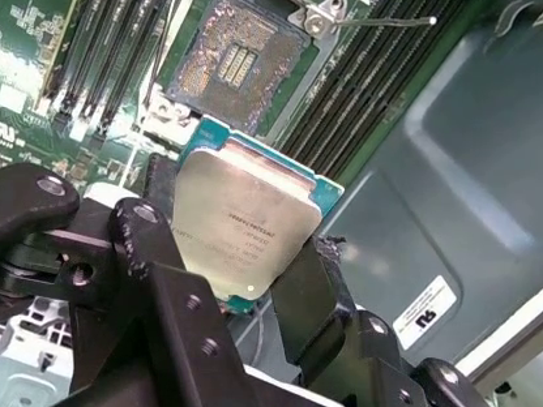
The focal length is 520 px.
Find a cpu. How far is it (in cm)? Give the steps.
Pixel: (247, 234)
Edge pixels: (175, 179), (298, 253)
Span in pixels = sqrt((298 - 175)**2 + (253 - 179)**2) = 144 px
Physical span ~ 4.3 cm
Distance from the camera = focal length * physical span / span in pixels = 520 * 4.3 / 144 = 15.5 cm
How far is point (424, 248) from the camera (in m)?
0.22
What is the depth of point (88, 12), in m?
0.24
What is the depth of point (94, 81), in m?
0.26
